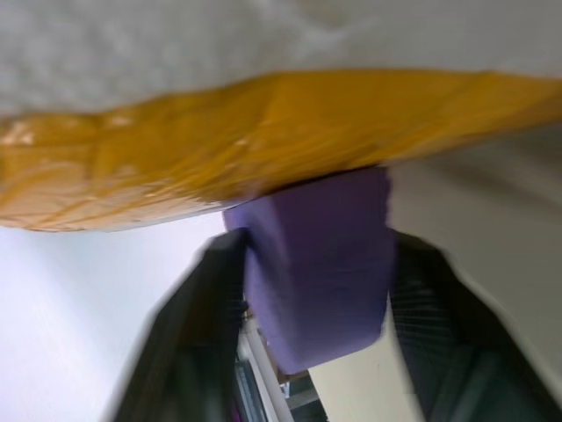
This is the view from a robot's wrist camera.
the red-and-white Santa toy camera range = red-and-white Santa toy not visible
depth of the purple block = 3.0 inches
